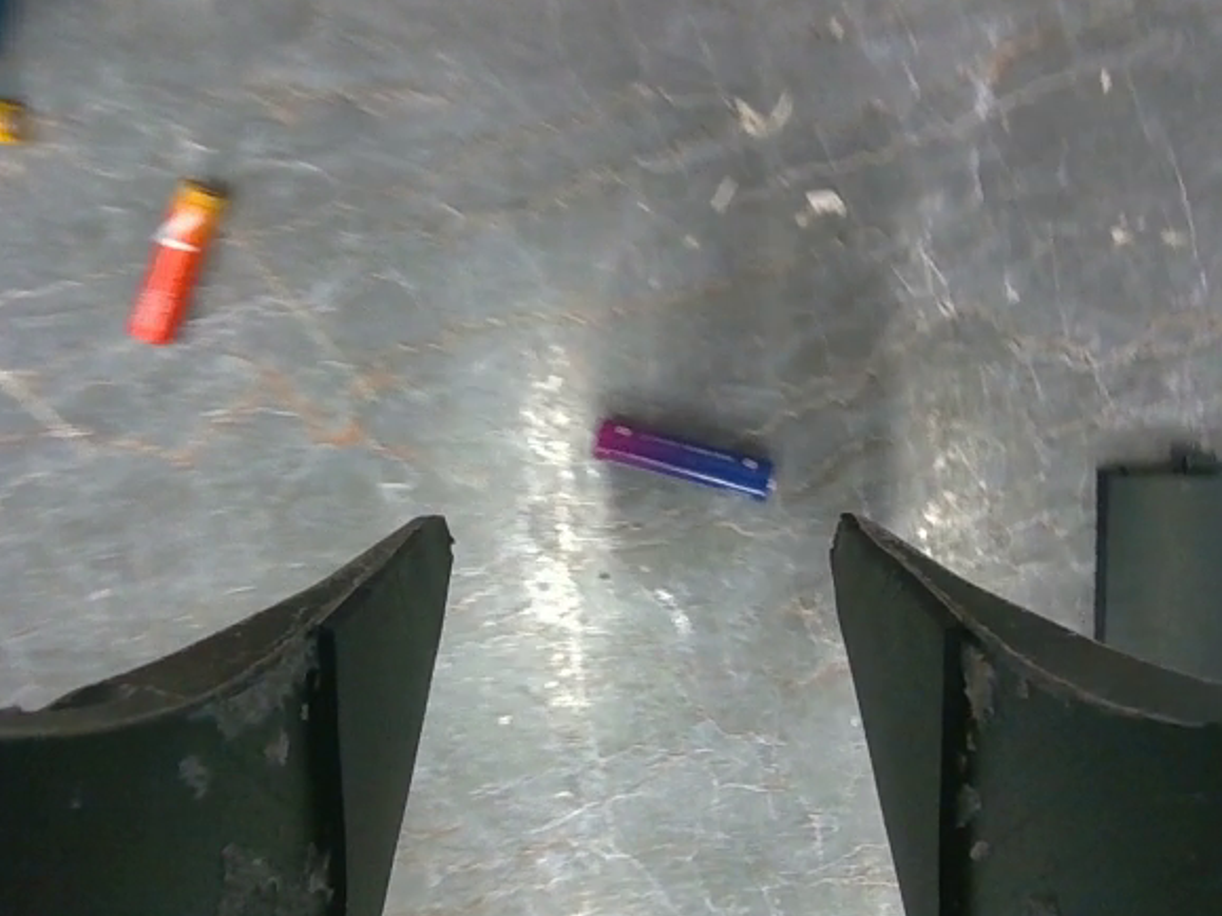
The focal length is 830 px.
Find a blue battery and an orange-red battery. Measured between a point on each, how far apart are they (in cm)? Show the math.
Blue battery: pixel (722, 469), depth ≈ 19.4 cm
Orange-red battery: pixel (186, 231), depth ≈ 20.5 cm
Gap across the image ≈ 14.6 cm
Depth gap = 20.5 - 19.4 = 1.1 cm
Total distance = sqrt(gap across the image^2 + depth gap^2) = sqrt(14.6^2 + 1.1^2) = 14.6 cm
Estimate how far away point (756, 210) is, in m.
0.19
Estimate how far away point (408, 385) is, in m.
0.21
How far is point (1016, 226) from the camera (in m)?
0.18
